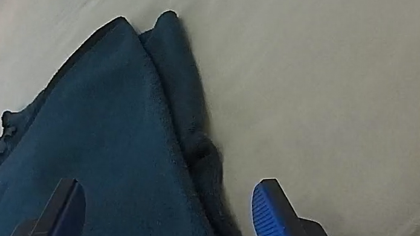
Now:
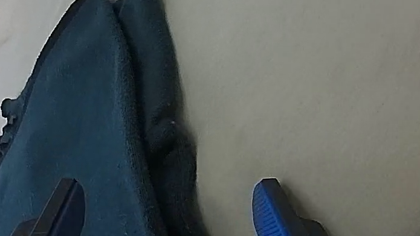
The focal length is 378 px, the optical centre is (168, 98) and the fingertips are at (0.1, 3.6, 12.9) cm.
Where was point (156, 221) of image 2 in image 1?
[198, 206]
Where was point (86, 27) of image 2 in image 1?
[112, 52]
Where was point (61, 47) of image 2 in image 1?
[82, 67]
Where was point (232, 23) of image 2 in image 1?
[255, 64]
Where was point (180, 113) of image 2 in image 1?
[208, 127]
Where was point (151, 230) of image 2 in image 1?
[195, 213]
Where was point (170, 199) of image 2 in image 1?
[204, 192]
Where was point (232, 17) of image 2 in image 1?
[254, 59]
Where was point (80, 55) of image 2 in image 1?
[104, 75]
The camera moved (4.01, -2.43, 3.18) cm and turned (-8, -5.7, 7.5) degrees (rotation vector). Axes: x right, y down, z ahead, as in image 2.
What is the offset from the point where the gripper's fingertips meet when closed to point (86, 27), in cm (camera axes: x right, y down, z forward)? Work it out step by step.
Match in image 1: (112, 52)
Lens distortion: small
With the camera's turn undone = (112, 52) rotated by (8, 5.7, -7.5) degrees = (140, 4)
Disparity in x = 140 - 86 = 54 px
Pixels from centre = 140 - 168 = -28 px
Depth = (focal length * move right - pixels from centre * move ahead) / disparity = (378 * 4.01 - (-28) * 3.18) / 54 = (1515.78 - (-89.04)) / 54 = 1604.82 / 54 = 29.7 cm
Right of the camera ≈ -6.7 cm
Down from the camera ≈ -5.8 cm
From the fingertips = (right, down, depth) - fingertips = (-6.7, -5.8, 29.7) - (0.1, 3.6, 12.9) = (-6.8, -9.4, 16.8) cm
Would the fingertips close on that exact spot? no
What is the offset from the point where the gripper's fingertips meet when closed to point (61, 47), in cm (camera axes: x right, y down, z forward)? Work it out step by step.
Match in image 1: (82, 67)
Lens distortion: small
With the camera's turn undone = (82, 67) rotated by (8, 5.7, -7.5) degrees = (113, 23)
Disparity in x = 113 - 61 = 52 px
Pixels from centre = 113 - 168 = -55 px
Depth = (focal length * move right - pixels from centre * move ahead) / disparity = (378 * 4.01 - (-55) * 3.18) / 52 = (1515.78 - (-174.9)) / 52 = 1690.68 / 52 = 32.5 cm
Right of the camera ≈ -9.6 cm
Down from the camera ≈ -4.6 cm
From the fingertips = (right, down, depth) - fingertips = (-9.6, -4.6, 32.5) - (0.1, 3.6, 12.9) = (-9.7, -8.2, 19.6) cm
Would the fingertips close on that exact spot? no
